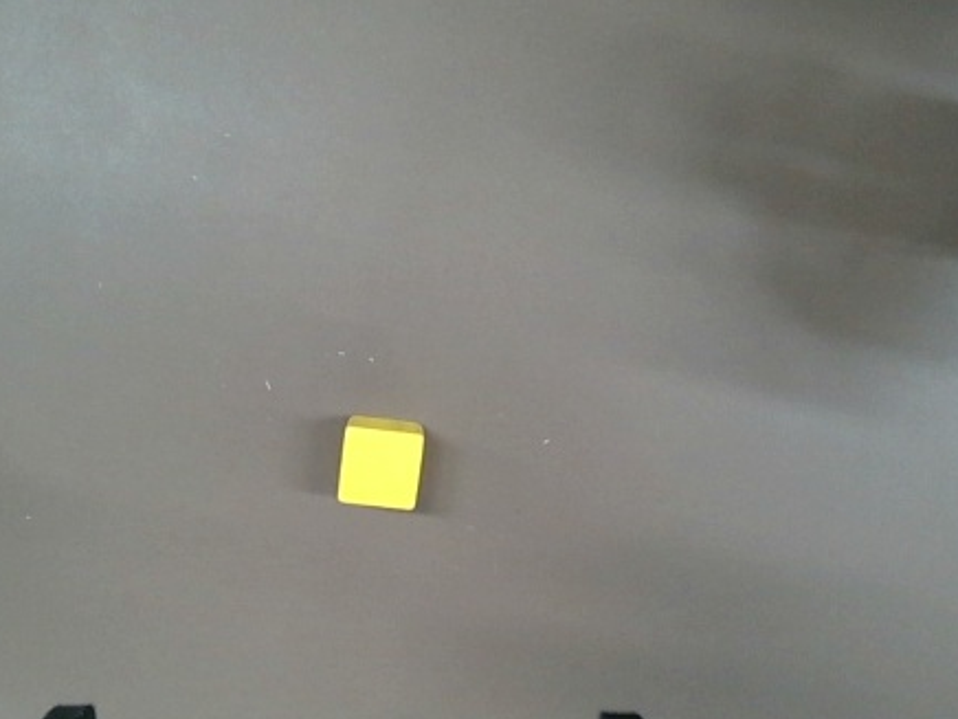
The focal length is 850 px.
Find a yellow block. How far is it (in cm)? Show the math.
Pixel: (379, 476)
Edges: (376, 507), (387, 417)
Apparent span = √((387 - 376)² + (507 - 417)²) = 91 px
True span ≈ 5.8 cm
Distance = focal length · true span / apparent span = 850 · 5.8 / 91 = 54.2 cm
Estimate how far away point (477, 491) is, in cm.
58.7
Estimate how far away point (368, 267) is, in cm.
56.2
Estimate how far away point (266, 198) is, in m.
0.554
